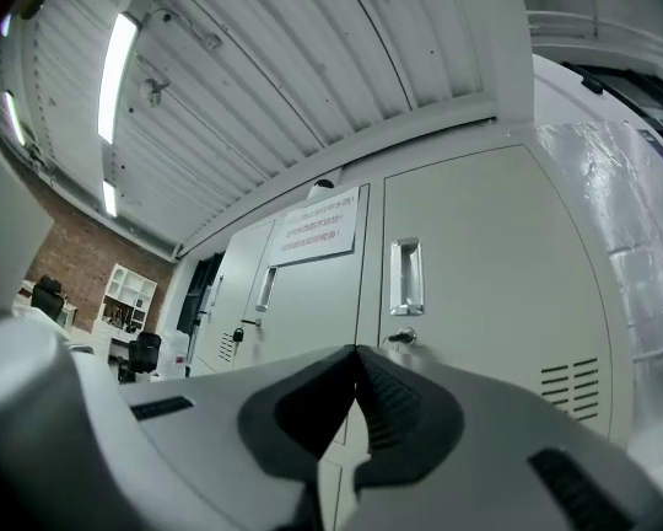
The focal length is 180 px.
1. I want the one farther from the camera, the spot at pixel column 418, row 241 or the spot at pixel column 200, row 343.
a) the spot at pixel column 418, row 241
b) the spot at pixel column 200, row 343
b
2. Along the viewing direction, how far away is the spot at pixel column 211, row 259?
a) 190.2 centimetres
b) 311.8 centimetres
b
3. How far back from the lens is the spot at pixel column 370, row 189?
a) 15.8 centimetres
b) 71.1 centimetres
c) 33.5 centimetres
c
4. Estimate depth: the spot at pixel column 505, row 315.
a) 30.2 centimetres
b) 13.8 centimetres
b
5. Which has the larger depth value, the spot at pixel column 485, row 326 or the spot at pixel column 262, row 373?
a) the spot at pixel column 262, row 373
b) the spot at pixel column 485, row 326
b
